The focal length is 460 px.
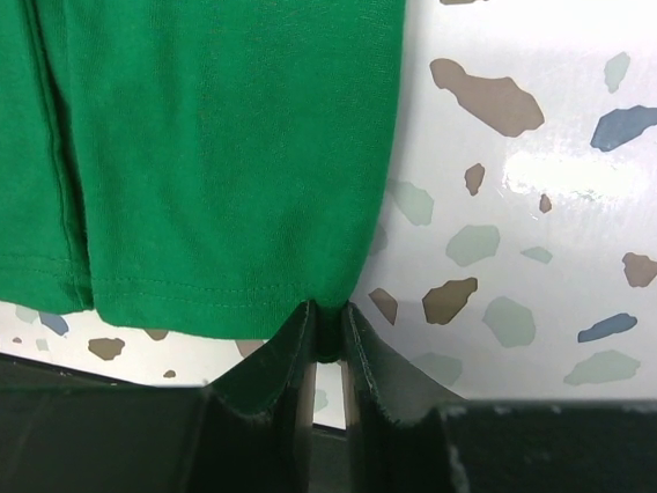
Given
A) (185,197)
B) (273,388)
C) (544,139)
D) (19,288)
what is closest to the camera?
(273,388)

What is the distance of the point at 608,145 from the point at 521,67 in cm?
2.9

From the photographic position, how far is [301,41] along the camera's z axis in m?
0.116

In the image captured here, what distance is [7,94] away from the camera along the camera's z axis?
14.3 centimetres

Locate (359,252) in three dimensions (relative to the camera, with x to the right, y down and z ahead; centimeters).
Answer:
(0.9, 0.2, 13.4)

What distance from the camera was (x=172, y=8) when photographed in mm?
120

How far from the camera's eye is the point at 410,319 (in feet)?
0.476

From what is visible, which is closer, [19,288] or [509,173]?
[509,173]

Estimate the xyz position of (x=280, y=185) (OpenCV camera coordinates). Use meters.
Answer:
(-0.014, -0.017, 0.131)

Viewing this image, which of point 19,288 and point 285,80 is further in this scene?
point 19,288

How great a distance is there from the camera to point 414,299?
0.465 feet

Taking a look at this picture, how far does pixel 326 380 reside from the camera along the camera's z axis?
0.536ft

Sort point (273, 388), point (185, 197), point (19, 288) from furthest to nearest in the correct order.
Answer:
point (19, 288) → point (185, 197) → point (273, 388)

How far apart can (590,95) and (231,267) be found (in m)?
0.109

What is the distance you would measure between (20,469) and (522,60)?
4.72 inches

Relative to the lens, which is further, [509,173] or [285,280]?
[285,280]

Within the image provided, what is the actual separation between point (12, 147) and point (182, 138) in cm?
6.4

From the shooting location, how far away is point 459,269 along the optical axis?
0.134 m

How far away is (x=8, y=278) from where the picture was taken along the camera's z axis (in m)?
0.169

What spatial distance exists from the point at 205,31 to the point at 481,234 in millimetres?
93

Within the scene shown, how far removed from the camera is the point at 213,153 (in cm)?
13.1

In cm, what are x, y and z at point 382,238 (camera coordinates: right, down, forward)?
(1.6, -0.2, 13.7)

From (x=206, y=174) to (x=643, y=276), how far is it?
12.5 cm
